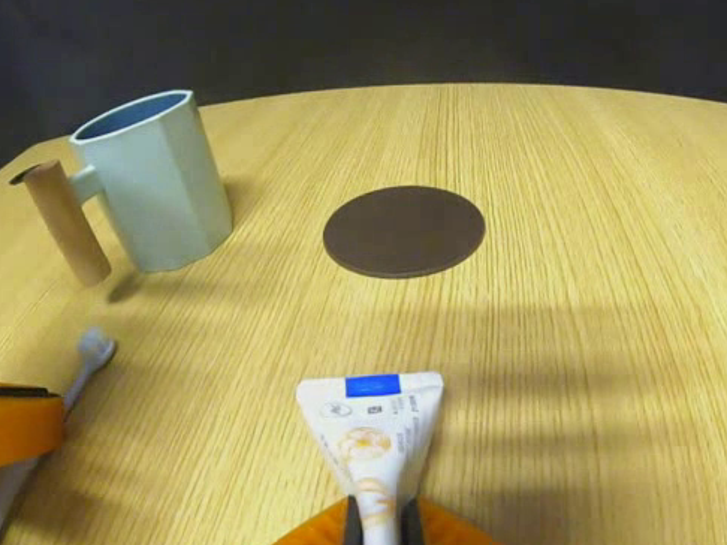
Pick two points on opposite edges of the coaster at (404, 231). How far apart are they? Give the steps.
Actual span ~ 8.7 cm
Edges: (323, 232), (485, 232)
Span in the image = 485 - 323 = 162 px
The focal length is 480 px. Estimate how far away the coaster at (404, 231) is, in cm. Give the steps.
Depth = focal length * actual span / span in the image = 480 * 8.7 / 162 = 25.8 cm
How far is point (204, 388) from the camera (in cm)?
19.1
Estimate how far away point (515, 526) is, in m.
0.135
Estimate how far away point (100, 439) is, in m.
0.174
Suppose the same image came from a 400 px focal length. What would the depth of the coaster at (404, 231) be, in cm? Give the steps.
Depth = focal length * actual span / span in the image = 400 * 8.7 / 162 = 21.5 cm
